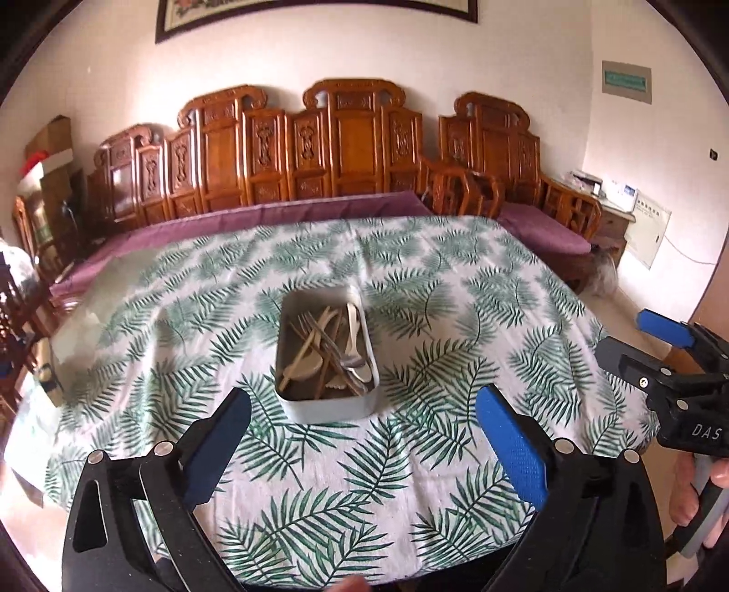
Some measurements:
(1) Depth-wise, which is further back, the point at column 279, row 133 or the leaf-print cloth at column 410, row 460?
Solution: the point at column 279, row 133
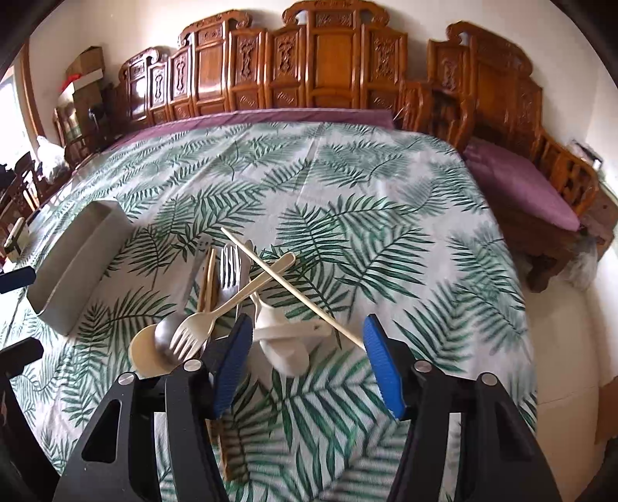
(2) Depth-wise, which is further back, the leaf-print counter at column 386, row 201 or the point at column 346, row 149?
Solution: the point at column 346, row 149
